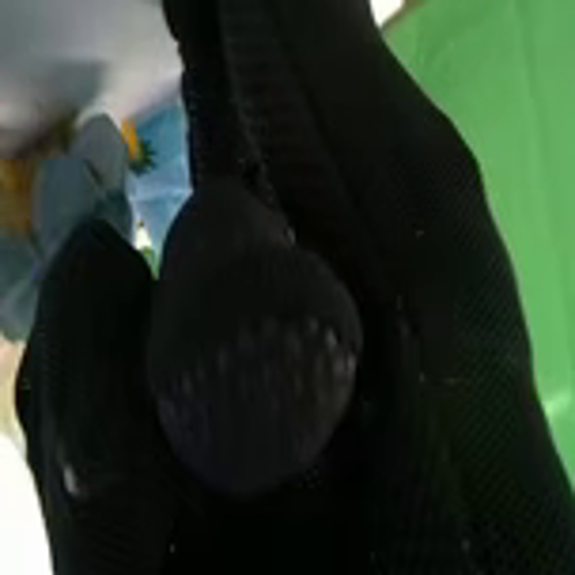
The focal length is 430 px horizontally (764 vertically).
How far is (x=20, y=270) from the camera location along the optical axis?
111mm

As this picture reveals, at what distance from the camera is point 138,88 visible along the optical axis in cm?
14.1

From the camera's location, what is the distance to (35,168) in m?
0.12

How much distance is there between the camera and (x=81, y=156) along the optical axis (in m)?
0.12

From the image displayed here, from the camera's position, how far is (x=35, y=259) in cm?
11.3

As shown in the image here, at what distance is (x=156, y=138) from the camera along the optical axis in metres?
0.16

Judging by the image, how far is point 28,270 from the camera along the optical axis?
11.2 centimetres

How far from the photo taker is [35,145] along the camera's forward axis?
12.7 cm

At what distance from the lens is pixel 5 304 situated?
0.364ft
